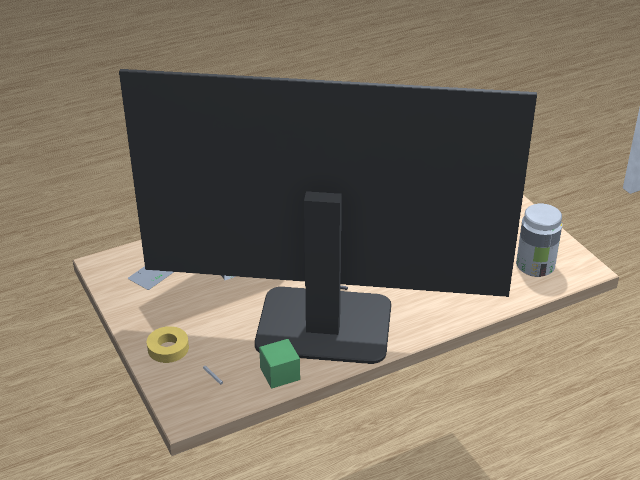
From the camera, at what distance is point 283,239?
167.7 cm

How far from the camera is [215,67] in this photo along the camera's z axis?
171.33 inches

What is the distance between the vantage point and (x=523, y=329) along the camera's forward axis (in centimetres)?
306.9

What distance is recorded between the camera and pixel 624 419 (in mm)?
2787

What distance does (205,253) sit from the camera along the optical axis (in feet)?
5.625

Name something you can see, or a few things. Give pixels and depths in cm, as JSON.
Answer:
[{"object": "jar", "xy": [539, 240], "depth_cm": 183.1}]

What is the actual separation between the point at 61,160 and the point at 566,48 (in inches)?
85.37

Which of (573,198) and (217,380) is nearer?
(217,380)

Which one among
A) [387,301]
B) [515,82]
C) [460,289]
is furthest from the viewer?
[515,82]

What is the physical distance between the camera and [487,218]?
1605 millimetres

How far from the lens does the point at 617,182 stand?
3672 millimetres

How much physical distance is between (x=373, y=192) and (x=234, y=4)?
11.229ft

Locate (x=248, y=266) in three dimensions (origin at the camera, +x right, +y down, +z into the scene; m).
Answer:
(-0.117, 0.043, 1.720)

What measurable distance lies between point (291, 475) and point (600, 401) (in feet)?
2.850

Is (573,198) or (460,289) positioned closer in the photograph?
(460,289)

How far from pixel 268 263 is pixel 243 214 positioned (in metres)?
0.103

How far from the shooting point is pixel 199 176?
162.2 centimetres

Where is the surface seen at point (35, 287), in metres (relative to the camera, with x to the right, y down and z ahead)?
(-0.875, 0.146, 3.227)
